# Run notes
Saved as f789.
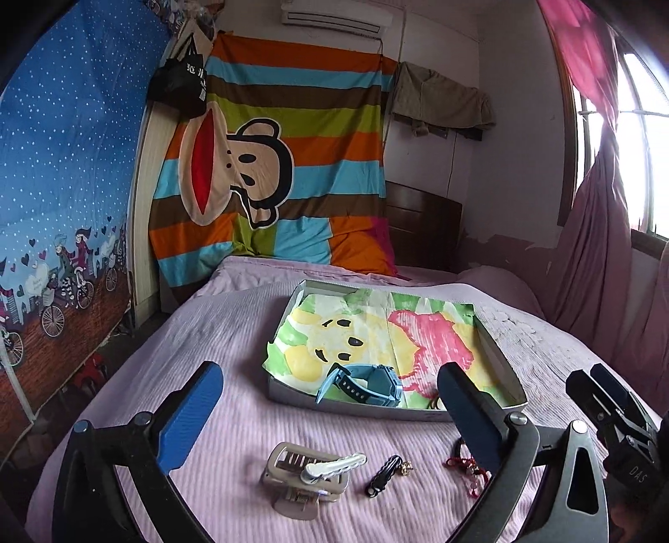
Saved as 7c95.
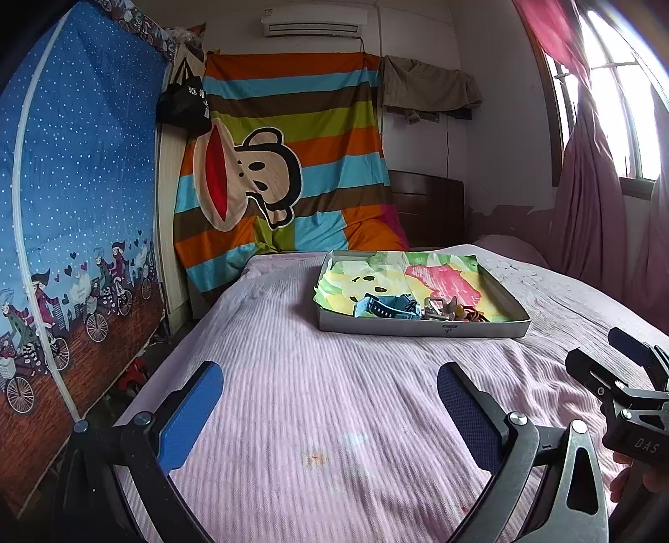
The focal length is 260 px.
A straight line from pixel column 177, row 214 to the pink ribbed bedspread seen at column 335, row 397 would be 135.3 cm long.
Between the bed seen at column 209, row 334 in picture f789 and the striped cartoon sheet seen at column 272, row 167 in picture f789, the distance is 124.5 cm.
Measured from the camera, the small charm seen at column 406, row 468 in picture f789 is 19.0 cm away.
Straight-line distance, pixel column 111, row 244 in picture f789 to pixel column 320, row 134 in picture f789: 126.2 cm.
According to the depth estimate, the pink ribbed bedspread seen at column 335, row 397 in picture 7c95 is 21.5 cm from the camera.
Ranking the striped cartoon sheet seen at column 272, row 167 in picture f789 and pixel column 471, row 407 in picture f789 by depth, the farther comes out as the striped cartoon sheet seen at column 272, row 167 in picture f789.
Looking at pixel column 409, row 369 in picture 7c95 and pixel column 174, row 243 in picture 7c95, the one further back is pixel column 174, row 243 in picture 7c95.
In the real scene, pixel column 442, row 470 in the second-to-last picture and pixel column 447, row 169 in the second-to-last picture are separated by 189.2 cm, point to point.
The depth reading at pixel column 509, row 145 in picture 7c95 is 114.2 cm.
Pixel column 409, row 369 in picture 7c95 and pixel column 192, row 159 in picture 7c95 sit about 147.2 cm from each other.
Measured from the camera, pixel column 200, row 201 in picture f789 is 106.2 cm away.
